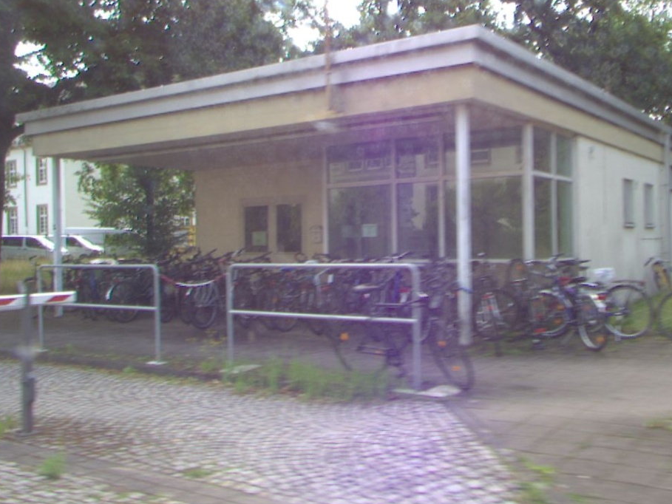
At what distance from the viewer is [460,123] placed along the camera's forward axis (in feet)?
34.4

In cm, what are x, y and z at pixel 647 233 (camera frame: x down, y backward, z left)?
(-38, -1541, -682)

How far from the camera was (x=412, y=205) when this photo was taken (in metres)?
14.6

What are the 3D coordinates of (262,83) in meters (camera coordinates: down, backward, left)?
(-2.39, -10.78, 1.07)

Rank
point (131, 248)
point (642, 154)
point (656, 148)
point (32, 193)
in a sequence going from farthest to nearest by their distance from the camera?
point (32, 193)
point (131, 248)
point (656, 148)
point (642, 154)

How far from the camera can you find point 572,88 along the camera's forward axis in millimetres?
11188

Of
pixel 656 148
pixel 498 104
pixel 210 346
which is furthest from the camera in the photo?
pixel 656 148

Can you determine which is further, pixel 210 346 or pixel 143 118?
pixel 143 118

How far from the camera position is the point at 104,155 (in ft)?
46.6

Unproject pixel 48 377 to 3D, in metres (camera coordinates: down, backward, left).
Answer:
(1.44, -8.97, 3.41)

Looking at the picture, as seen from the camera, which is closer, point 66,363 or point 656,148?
point 66,363

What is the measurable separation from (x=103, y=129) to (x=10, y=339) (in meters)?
3.86

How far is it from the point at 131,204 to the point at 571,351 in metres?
39.3

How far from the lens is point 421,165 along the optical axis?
14938 millimetres

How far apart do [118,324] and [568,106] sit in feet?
27.8

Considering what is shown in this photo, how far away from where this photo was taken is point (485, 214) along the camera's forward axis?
1542 cm

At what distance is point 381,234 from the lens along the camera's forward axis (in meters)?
12.1

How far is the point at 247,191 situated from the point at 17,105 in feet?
18.3

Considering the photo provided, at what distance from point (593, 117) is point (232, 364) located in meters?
7.94

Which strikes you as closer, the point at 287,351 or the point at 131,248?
the point at 287,351

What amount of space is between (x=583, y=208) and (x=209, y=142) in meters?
6.43

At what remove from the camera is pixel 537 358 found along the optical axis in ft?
27.0

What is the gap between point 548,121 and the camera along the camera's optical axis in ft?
34.9
